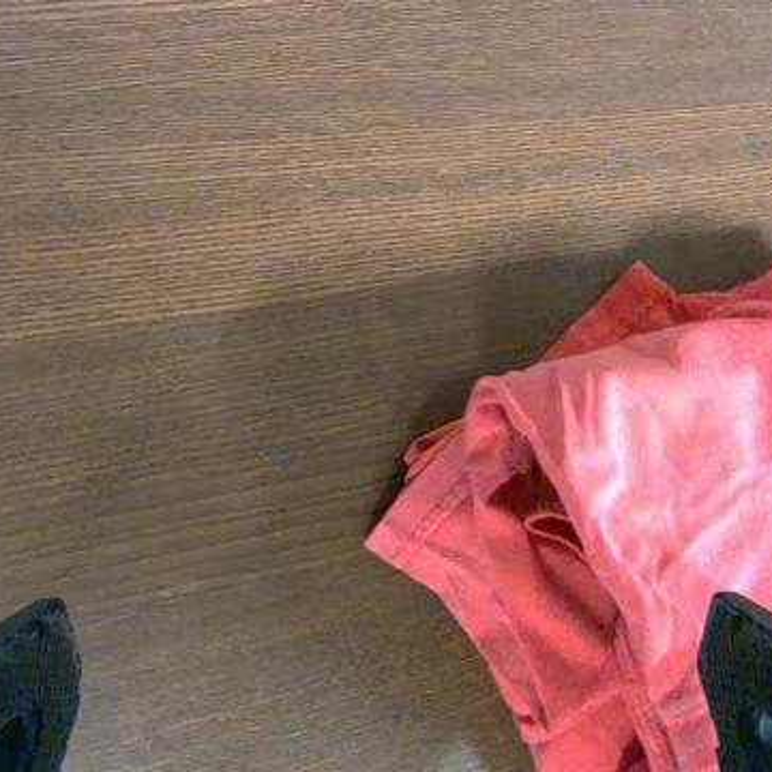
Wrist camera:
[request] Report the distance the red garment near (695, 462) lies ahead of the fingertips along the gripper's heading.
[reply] That'd be 12.0 cm.
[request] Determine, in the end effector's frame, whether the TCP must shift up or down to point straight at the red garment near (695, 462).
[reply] It's down in the gripper's frame.
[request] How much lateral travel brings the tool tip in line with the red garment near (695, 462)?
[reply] Maybe 9.8 cm to the right.
